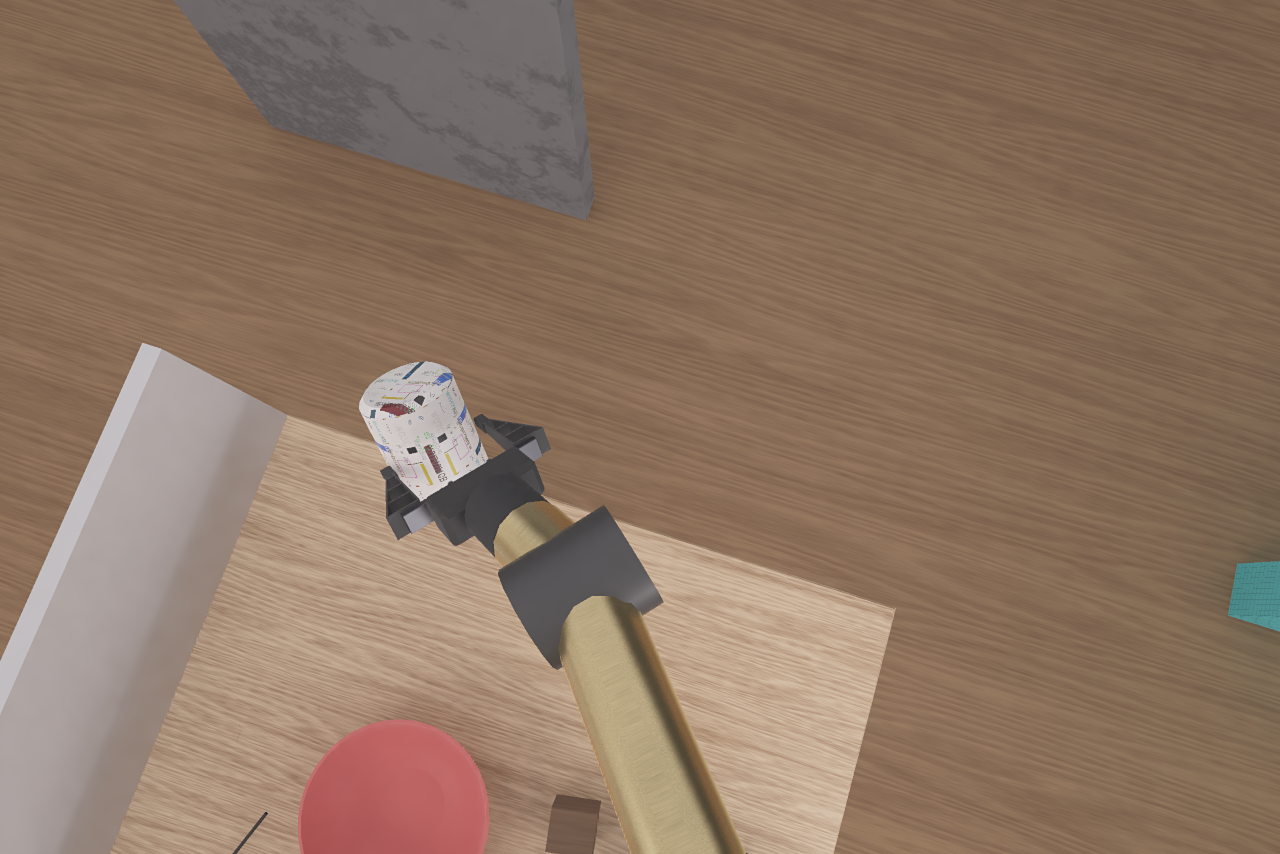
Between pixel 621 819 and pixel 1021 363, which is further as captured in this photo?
pixel 1021 363

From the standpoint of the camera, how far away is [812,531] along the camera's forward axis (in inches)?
74.34

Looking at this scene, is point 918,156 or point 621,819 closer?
point 621,819

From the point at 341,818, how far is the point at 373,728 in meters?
0.104

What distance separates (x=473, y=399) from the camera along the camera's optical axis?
1943 millimetres

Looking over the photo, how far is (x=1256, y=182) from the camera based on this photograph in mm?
2051

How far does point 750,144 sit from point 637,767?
1.837m

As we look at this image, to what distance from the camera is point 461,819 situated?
35.12 inches

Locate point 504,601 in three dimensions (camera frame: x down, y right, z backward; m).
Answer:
(0.190, -0.148, -0.945)

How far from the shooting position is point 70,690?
0.858m

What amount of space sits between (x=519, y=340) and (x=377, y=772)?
1.202 metres

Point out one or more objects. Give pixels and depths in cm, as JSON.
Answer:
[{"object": "block", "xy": [573, 825], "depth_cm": 84.8}, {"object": "jar", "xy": [422, 426], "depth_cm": 69.6}]

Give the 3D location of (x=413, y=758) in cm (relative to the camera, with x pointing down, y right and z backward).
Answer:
(34.7, -23.7, -90.8)

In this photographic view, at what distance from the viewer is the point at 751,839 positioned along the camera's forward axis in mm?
899

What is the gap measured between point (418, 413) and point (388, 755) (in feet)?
1.389

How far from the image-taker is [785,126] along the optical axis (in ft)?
6.809

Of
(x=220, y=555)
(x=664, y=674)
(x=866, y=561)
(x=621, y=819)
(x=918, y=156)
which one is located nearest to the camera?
(x=621, y=819)

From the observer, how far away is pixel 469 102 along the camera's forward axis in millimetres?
1656
